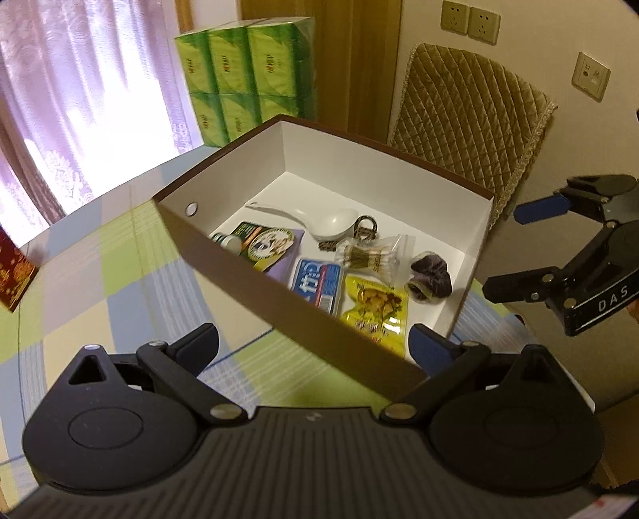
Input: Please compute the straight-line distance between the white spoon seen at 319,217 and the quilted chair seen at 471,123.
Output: Around 51.2 cm.
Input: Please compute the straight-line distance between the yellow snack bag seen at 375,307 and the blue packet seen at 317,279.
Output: Around 7.4 cm.
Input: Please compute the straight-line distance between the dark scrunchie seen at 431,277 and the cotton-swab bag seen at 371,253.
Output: Around 7.9 cm.
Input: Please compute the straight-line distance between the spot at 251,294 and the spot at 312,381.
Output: Around 11.4 cm.
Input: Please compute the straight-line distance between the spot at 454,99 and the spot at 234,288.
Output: Around 70.2 cm.
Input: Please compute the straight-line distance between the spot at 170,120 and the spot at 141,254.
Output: Around 111.9 cm.
